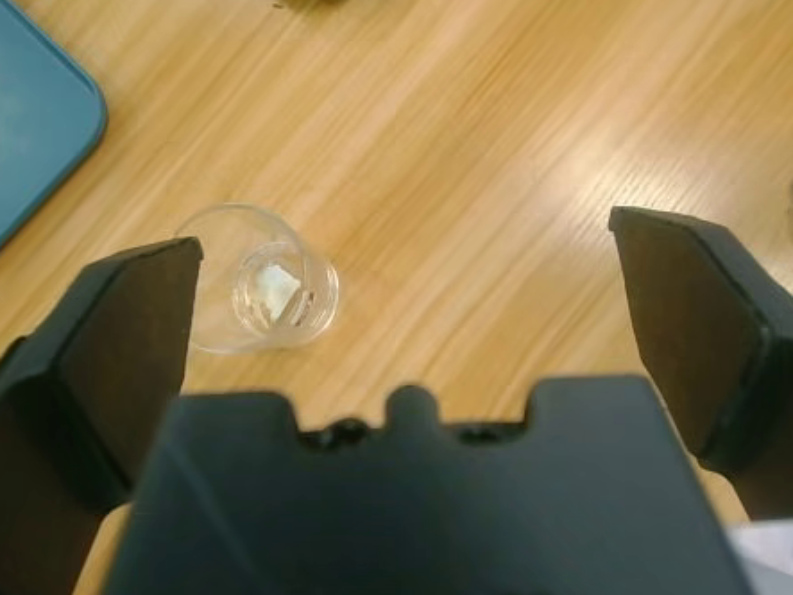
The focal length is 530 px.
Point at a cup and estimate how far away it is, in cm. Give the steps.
Pixel: (265, 287)
Edges: (251, 204), (268, 348)
Apparent size = √((268 - 251)² + (348 - 204)²) = 145 px
Actual size ≈ 9.2 cm
Depth = focal length · actual size / apparent size = 530 · 9.2 / 145 = 33.6 cm
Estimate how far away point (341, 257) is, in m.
0.33
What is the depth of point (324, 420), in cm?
31.8
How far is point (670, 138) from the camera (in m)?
0.32
